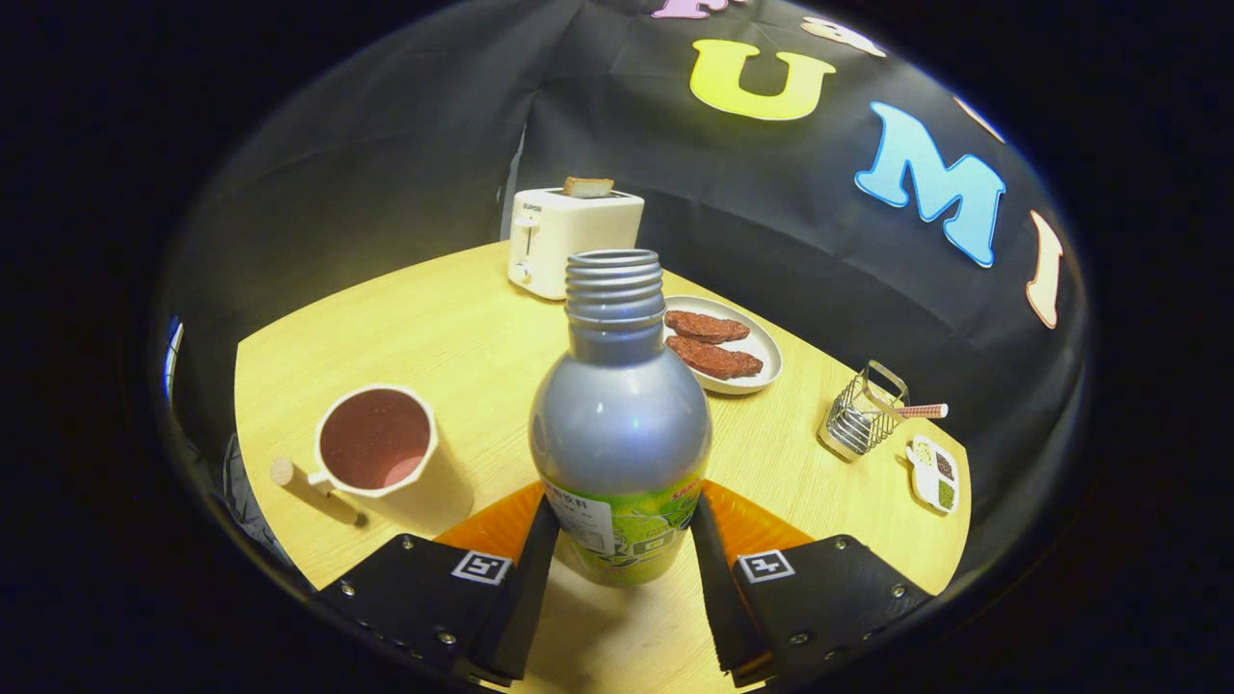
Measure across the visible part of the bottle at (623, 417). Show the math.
True size ≈ 5.4 cm
Edges: (530, 417), (710, 417)
Size in pixels = 710 − 530 = 180 px
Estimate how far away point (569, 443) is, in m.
0.083
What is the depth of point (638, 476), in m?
0.081
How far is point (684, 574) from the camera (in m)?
0.164
